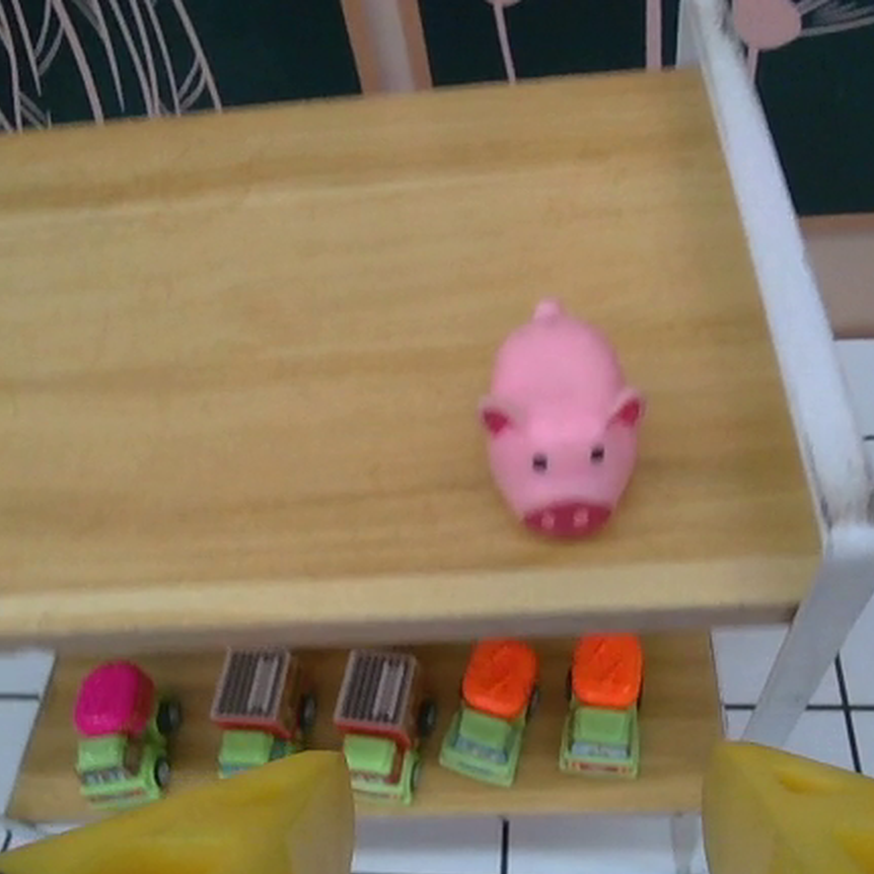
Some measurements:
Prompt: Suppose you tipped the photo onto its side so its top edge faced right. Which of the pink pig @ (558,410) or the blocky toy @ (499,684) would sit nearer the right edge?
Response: the pink pig

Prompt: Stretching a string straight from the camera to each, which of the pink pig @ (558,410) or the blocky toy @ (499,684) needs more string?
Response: the blocky toy

